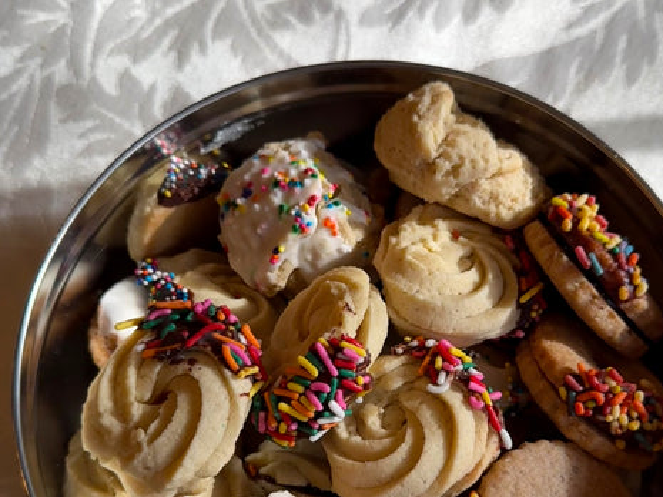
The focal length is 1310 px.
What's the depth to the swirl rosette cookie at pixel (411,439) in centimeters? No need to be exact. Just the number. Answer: 32
